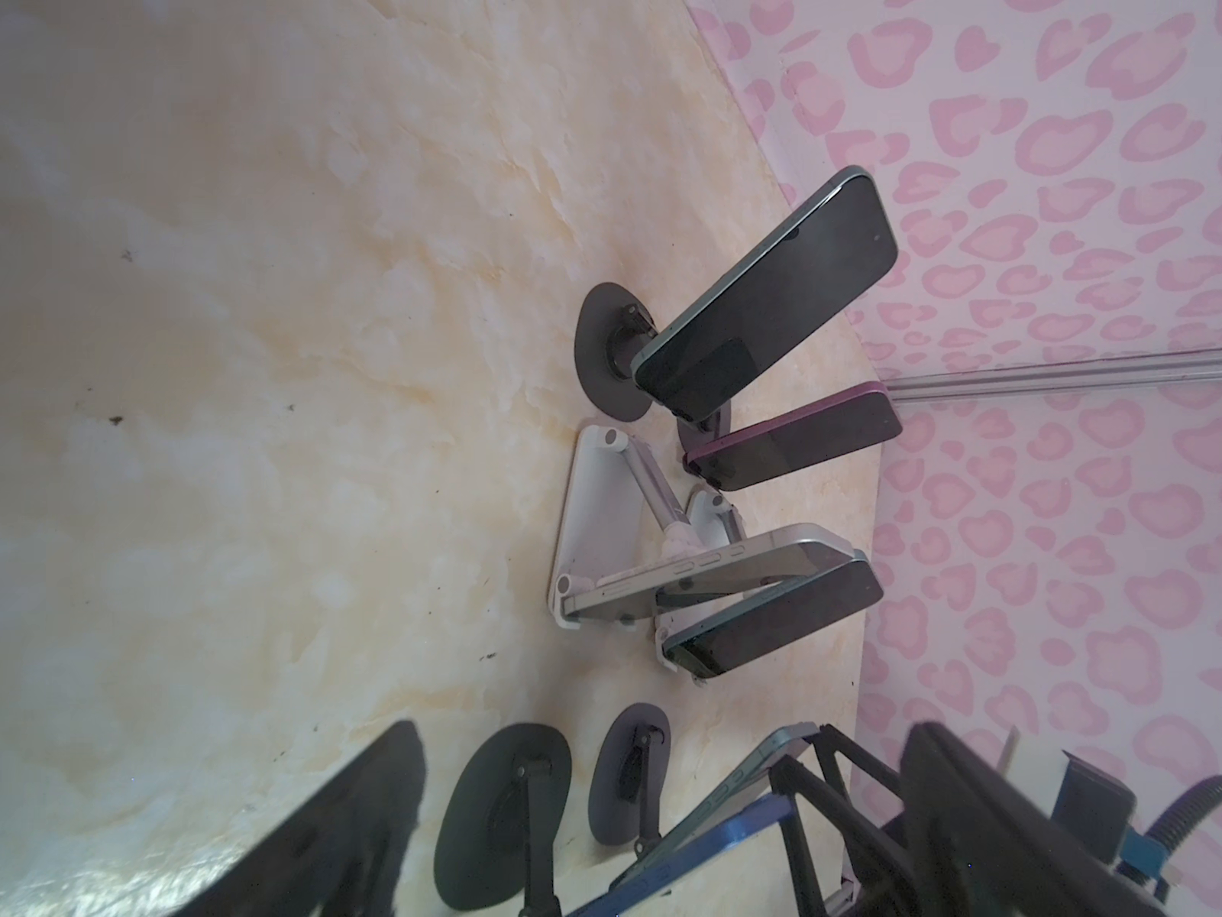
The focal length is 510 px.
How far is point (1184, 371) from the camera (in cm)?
69.6
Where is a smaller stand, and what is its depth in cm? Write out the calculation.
Pixel: (632, 759)
Opposite edges: (594, 774), (663, 782)
Size in the image = sqrt((663 - 594)**2 + (782 - 774)**2) = 69 px
Real size ~ 4.9 cm
Depth = focal length * real size / size in the image = 510 * 4.9 / 69 = 36.2 cm
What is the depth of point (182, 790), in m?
0.171
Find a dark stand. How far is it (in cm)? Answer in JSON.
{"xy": [617, 329], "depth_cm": 33.7}
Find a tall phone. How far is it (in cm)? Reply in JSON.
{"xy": [821, 259], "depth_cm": 26.0}
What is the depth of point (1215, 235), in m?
0.540
